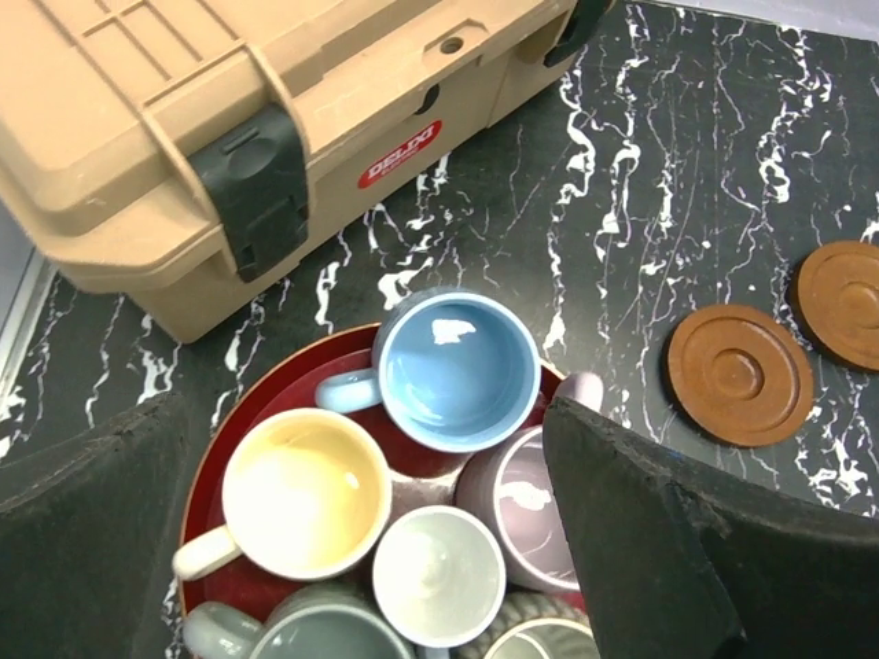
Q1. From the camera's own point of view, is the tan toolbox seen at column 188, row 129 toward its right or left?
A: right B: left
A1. B

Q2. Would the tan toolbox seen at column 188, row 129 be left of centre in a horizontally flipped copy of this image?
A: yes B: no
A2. B

